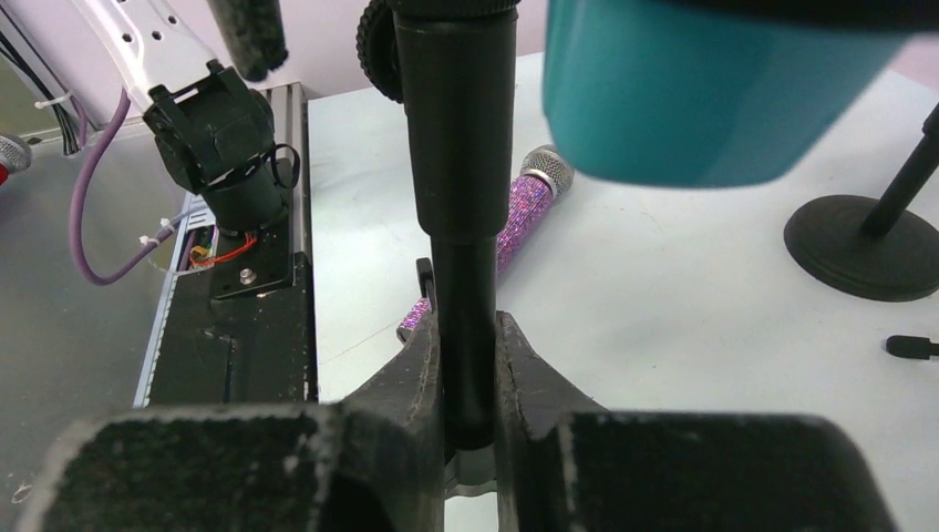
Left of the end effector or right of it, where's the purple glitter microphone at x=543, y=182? Right
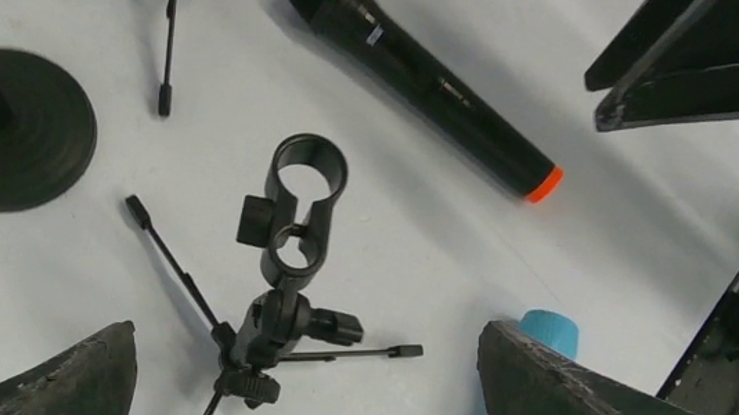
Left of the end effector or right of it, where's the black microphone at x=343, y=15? Right
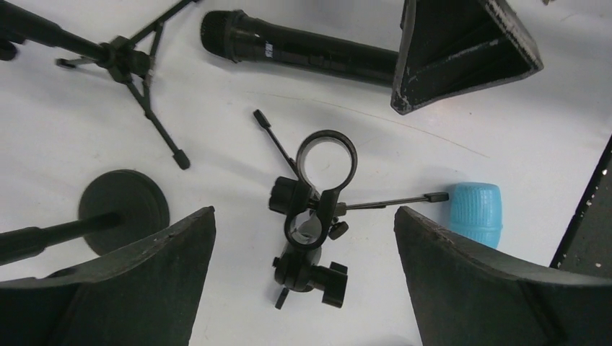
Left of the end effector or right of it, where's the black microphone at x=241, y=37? Left
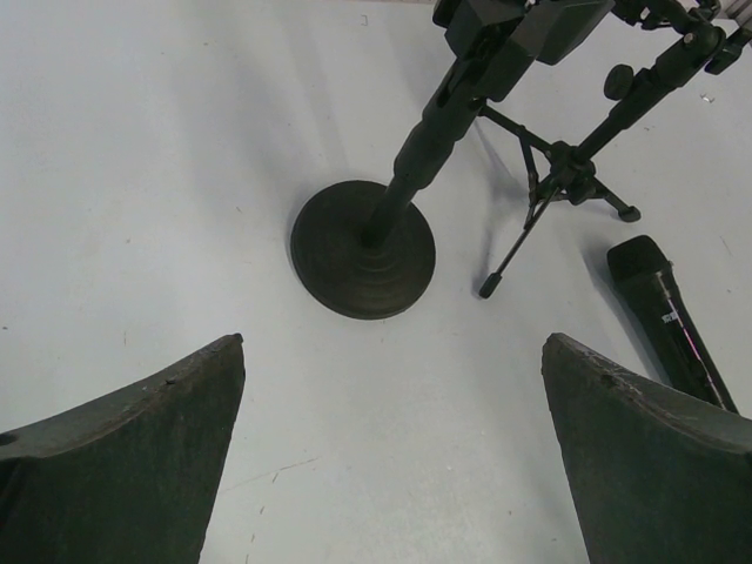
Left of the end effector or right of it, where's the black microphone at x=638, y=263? Right
